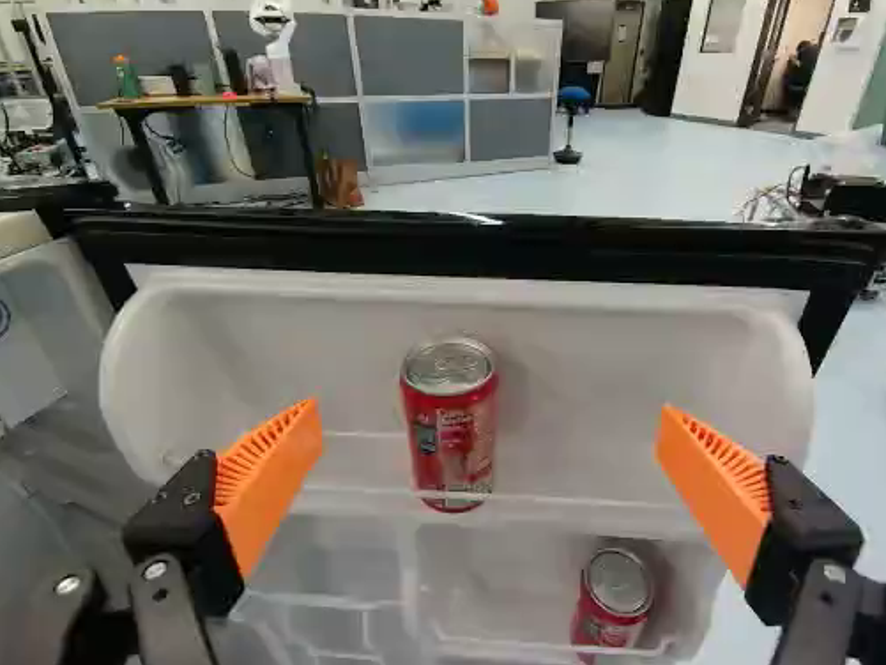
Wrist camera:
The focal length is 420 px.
To grasp the can at pixel (448, 381), what opening width is needed?
52 mm
Give the true size of the can at pixel (448, 381) along its longest axis.
91 mm
